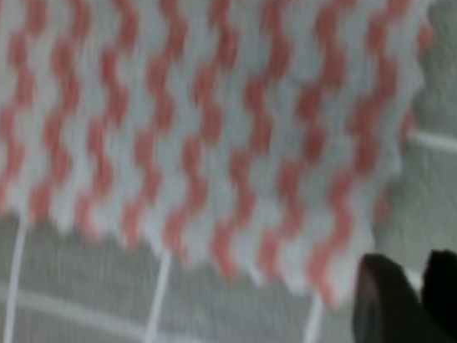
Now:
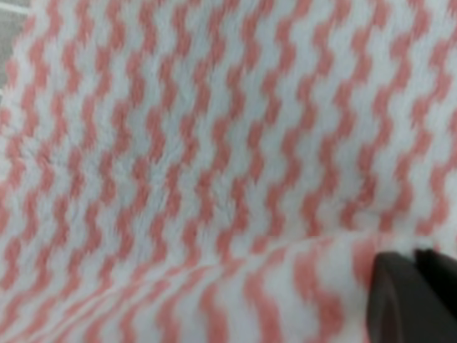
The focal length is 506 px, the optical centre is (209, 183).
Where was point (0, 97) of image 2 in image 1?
out of view
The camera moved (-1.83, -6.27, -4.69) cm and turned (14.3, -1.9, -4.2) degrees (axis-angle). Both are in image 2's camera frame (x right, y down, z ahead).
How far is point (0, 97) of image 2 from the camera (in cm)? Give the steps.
Same point in image 1: out of view, so can't triangulate
Estimated depth ≈ 23.4 cm
